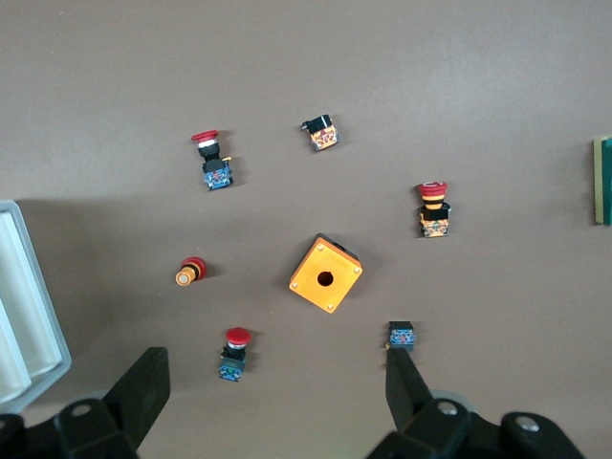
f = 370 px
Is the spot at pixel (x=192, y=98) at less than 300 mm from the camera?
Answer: no
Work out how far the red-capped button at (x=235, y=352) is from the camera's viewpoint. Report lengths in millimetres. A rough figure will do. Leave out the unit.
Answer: 573
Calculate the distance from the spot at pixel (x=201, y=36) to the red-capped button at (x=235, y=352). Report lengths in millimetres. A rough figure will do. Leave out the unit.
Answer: 457
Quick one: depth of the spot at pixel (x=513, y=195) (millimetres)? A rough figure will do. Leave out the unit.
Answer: 531
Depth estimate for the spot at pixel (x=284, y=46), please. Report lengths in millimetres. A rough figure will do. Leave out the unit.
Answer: 495
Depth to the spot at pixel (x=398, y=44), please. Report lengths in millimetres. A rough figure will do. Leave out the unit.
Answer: 490
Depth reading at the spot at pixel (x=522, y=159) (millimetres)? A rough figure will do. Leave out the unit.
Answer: 519
